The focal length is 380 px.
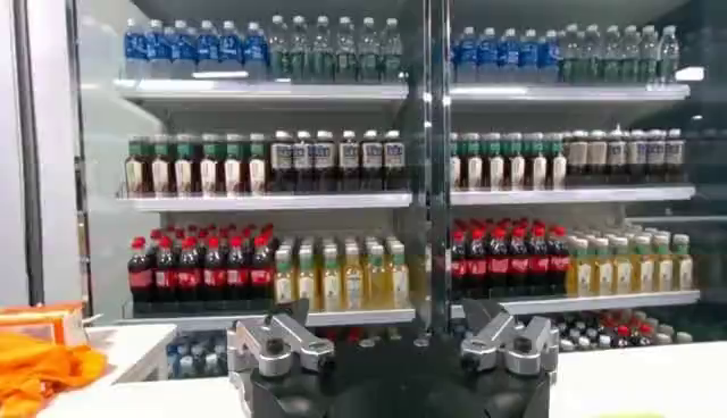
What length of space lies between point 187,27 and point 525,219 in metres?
1.341

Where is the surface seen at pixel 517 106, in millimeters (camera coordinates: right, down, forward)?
(548, -385, 1338)

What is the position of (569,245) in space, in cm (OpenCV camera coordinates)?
(69.3, 10.9, 126.1)

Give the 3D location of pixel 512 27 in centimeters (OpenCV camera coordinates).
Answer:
(54.6, -68.5, 137.2)

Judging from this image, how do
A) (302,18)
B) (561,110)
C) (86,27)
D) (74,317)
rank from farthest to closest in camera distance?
(561,110) > (302,18) > (86,27) > (74,317)

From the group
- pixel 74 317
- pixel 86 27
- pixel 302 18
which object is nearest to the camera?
pixel 74 317

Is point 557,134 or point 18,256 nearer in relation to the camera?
point 557,134

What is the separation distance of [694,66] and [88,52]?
1.919 m

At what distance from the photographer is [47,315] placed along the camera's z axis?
0.701 meters

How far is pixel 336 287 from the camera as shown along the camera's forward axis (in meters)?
1.152

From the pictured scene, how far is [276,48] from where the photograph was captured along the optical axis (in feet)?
3.799

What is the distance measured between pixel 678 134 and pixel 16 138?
2.583m

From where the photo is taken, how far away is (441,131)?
1070mm

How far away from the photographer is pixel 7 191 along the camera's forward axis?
1590 millimetres

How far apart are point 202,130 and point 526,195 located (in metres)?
1.180

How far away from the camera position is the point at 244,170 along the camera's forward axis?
1153mm

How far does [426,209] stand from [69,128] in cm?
157.7

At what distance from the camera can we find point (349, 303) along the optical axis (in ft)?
3.792

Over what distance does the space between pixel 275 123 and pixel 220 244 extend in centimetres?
50.3

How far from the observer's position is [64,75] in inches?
62.68

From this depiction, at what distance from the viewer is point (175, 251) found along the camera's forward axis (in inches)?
44.04

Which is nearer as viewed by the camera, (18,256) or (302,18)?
(302,18)

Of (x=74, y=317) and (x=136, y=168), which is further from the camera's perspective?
(x=136, y=168)
